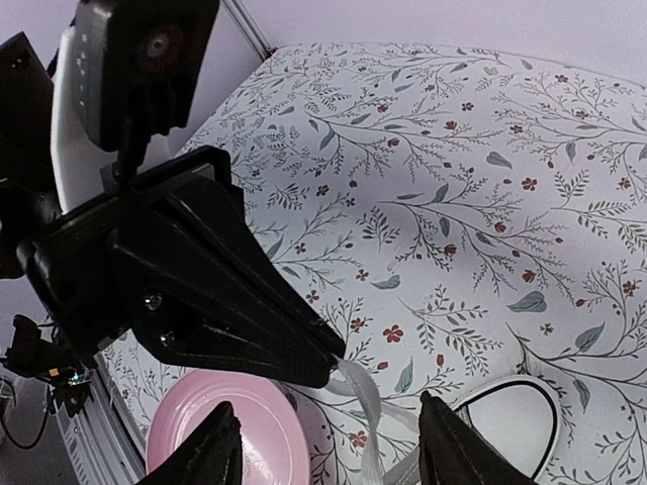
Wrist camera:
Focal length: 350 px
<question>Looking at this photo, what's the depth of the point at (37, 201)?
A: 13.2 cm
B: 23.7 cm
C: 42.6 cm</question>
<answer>A</answer>
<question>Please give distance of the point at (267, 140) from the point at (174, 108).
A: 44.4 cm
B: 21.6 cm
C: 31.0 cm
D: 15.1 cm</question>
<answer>A</answer>
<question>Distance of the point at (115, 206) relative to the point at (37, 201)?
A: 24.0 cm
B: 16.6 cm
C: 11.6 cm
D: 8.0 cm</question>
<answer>D</answer>
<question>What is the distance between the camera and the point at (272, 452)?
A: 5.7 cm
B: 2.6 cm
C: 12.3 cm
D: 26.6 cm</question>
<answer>D</answer>
